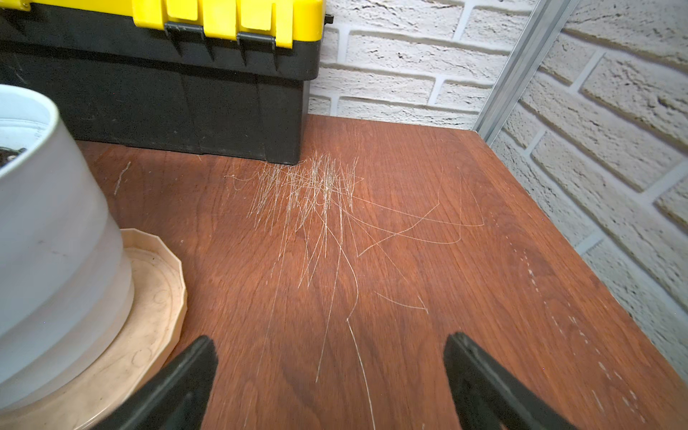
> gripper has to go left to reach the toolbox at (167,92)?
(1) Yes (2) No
(1)
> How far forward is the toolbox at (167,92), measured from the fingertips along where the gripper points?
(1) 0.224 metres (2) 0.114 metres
(1)
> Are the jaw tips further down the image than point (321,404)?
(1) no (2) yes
(1)
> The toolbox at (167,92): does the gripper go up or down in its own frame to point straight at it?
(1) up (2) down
(1)
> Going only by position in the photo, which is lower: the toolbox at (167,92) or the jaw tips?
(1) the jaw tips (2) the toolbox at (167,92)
(1)
